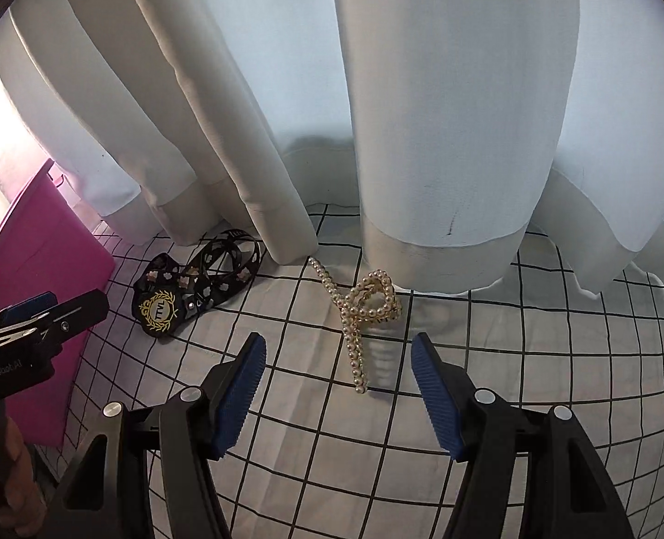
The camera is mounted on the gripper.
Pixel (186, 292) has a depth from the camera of 26.3 cm.
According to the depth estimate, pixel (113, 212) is 28.6 cm from the camera.
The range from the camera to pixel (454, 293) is 20.6 cm.
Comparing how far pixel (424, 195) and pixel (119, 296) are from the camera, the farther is pixel (119, 296).
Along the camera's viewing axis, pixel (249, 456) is 17.2 cm out.
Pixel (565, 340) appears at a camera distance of 16.5 cm.
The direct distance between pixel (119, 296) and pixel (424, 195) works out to 36.7 cm.
